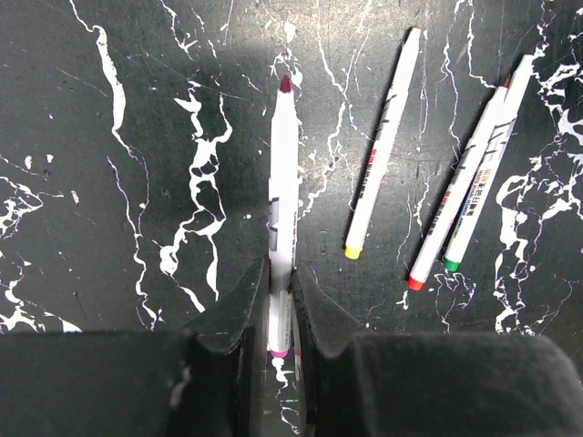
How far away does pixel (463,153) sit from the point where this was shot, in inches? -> 8.0 in.
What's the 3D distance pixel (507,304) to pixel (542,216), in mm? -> 70 mm.
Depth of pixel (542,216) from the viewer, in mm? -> 228 mm.
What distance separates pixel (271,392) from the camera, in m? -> 0.275 m.
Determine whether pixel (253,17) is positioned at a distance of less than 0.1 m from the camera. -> No.
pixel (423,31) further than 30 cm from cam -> No.
